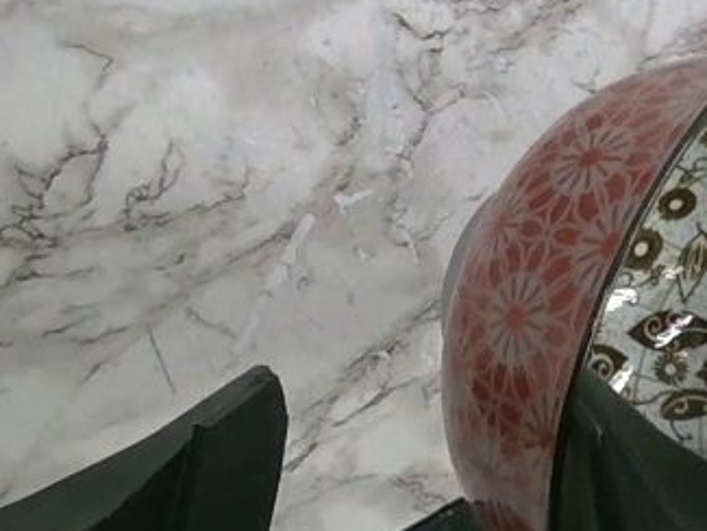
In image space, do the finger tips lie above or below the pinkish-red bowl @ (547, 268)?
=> In the camera image, the finger tips are below the pinkish-red bowl @ (547, 268).
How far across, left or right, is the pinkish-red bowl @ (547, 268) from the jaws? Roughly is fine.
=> Estimate: 2 centimeters to the right.
